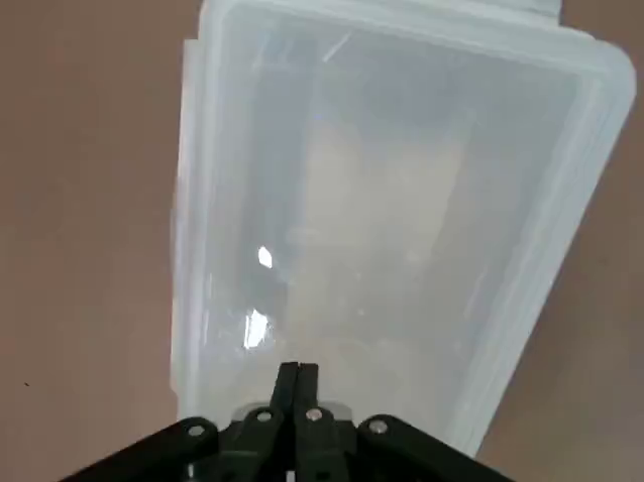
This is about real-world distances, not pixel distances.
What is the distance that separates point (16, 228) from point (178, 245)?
0.122m

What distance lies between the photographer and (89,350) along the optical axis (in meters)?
0.331

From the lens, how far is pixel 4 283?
30.9cm

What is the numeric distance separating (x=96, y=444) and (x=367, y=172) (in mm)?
363

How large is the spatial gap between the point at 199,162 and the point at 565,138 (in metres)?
0.245

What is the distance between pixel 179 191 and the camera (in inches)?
10.86

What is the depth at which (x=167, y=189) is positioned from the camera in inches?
10.88

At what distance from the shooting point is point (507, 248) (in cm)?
28.6

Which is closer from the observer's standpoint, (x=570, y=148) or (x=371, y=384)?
(x=570, y=148)

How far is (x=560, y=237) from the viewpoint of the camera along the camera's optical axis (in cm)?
28.1

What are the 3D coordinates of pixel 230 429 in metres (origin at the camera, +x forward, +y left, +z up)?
(0.105, 0.025, -0.051)

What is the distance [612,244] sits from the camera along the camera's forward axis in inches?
11.02

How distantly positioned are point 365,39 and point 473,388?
0.916ft

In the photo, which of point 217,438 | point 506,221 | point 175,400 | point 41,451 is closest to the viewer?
point 217,438

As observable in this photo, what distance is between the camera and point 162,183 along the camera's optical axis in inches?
10.83

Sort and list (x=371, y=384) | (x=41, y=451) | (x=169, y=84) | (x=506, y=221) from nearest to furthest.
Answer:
(x=169, y=84), (x=506, y=221), (x=371, y=384), (x=41, y=451)

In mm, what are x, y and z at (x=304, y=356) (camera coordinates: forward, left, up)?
(315, 14, -93)

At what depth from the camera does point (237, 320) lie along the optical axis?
1.012 ft

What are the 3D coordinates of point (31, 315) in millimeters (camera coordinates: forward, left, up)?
(320, 239, -61)

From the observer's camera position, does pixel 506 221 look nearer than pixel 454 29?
No

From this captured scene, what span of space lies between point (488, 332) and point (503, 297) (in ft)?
0.103

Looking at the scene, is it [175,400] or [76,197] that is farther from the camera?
[175,400]
